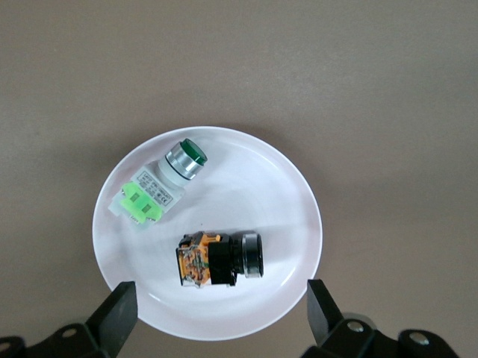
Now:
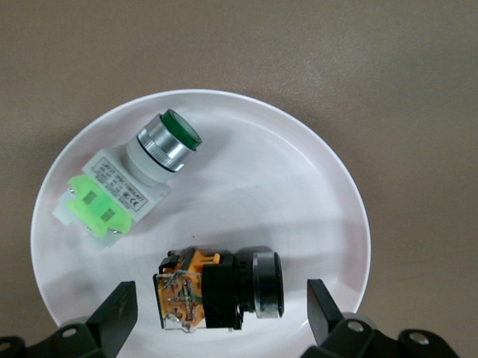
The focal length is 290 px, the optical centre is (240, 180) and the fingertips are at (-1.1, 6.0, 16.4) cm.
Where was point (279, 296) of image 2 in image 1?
[260, 262]
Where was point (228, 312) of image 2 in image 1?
[226, 273]
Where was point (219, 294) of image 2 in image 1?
[219, 261]
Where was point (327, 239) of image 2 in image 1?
[294, 225]
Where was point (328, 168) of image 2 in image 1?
[293, 177]
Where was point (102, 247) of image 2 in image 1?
[141, 230]
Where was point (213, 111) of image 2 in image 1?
[215, 138]
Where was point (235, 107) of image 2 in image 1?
[230, 136]
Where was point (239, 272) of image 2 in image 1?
[233, 247]
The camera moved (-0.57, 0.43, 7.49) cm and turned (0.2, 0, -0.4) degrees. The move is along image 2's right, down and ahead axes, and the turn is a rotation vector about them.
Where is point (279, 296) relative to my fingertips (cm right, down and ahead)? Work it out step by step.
Match in image 1: (260, 262)
Lens distortion: small
Corrected for the turn = (260, 262) rotated by (-0.2, 0, 0.4) degrees = (259, 263)
Parallax in y = 263 - 296 = -33 px
Pixels from centre = 263 - 180 = 83 px
Depth = (focal length × move down - pixels from centre × move ahead) / parallax = (290 × 0.43 - 83 × 7.49) / (-33) = (124.7 - 621.67) / (-33) = -496.97 / (-33) = 15.1 cm
Right of the camera = (x - centre x) × depth / focal length = (279 - 240) × 15.1 / 290 = 2.0 cm
Down from the camera = (y - centre y) × depth / focal length = (296 - 180) × 15.1 / 290 = 6.0 cm
From the fingertips = (right, down, depth) - fingertips = (2.0, 6.0, 15.1) - (-1.1, 6.0, 16.4) = (3.1, 0.0, -1.3) cm
Between the fingers? maybe
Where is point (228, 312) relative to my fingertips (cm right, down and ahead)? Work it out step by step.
Match in image 1: (226, 273)
Lens distortion: small
Corrected for the turn = (226, 273) rotated by (-0.2, 0, 0.4) degrees = (225, 274)
Parallax in y = 274 - 312 = -38 px
Pixels from centre = 274 - 180 = 94 px
Depth = (focal length × move down - pixels from centre × move ahead) / parallax = (290 × 0.43 - 94 × 7.49) / (-38) = (124.7 - 704.06) / (-38) = -579.36 / (-38) = 15.2 cm
Right of the camera = (x - centre x) × depth / focal length = (228 - 240) × 15.2 / 290 = -0.6 cm
Down from the camera = (y - centre y) × depth / focal length = (312 - 180) × 15.2 / 290 = 6.9 cm
From the fingertips = (right, down, depth) - fingertips = (-0.6, 6.9, 15.2) - (-1.1, 6.0, 16.4) = (0.5, 0.9, -1.2) cm
Between the fingers? yes
